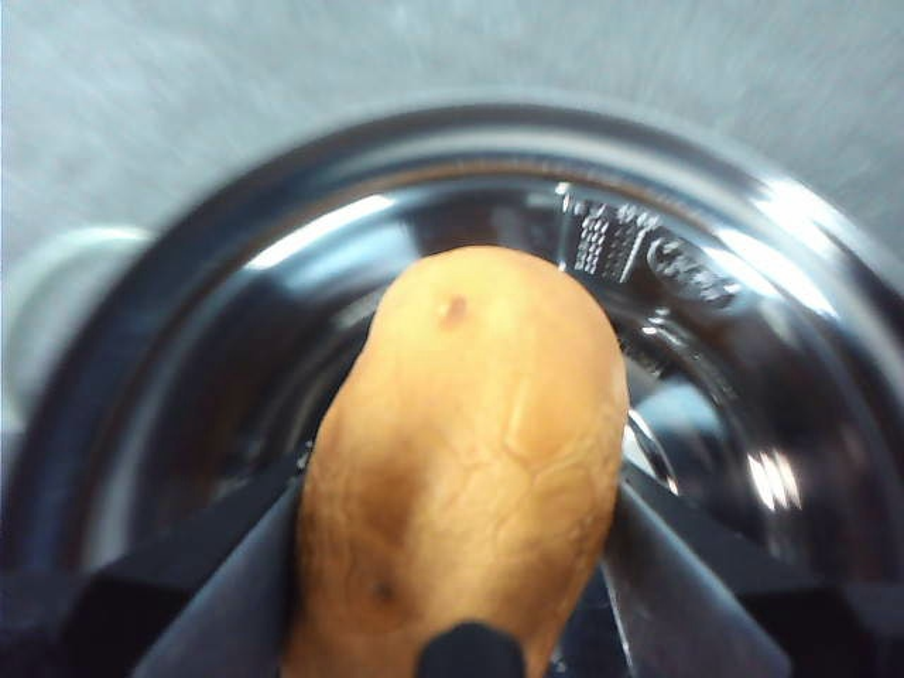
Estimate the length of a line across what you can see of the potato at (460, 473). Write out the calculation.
Physical size ≈ 5.9 cm
Opposite edges: (438, 638), (491, 246)
Apparent size = √((491 - 438)² + (638 - 246)²) = 396 px
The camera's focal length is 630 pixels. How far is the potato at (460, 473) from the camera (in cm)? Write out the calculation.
Distance from the camera = focal length × physical size / apparent size = 630 × 5.9 / 396 = 9.4 cm
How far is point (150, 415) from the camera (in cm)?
18.9
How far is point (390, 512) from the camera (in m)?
0.09
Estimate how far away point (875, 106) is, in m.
0.31
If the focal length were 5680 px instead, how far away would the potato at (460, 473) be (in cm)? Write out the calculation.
Distance from the camera = focal length × physical size / apparent size = 5680 × 5.9 / 396 = 84.6 cm
